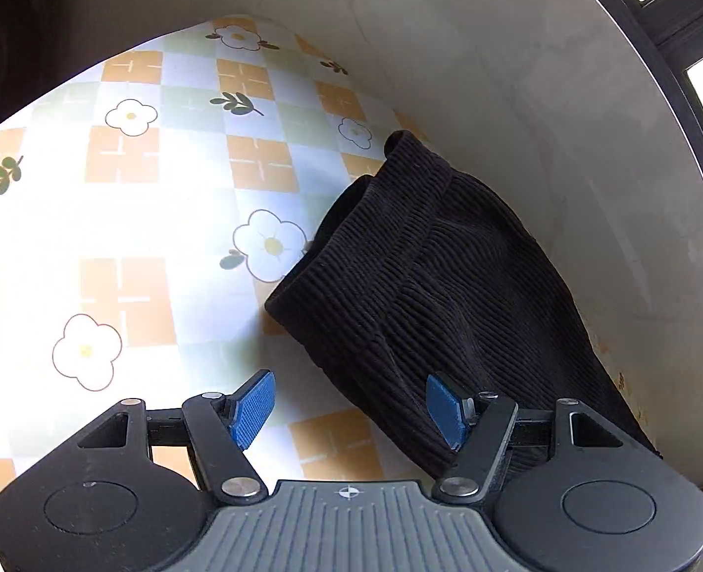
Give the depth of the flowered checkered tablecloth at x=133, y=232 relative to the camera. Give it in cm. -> The depth is 19.6 cm.
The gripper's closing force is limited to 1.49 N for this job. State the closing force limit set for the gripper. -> The closing force limit is 1.49 N.
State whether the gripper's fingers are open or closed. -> Open
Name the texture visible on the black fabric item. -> Ribbed, with raised parallel lines
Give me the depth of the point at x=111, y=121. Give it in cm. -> Estimated at 20.9 cm.
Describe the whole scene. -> A black ribbed fabric item lies on a surface covered with a pale checkered, flowered pattern, next to a plain greyish wall. A dark gripper with two blue-padded fingers reaches in from the bottom of the view. Part of a dark frame shows in the top right corner.
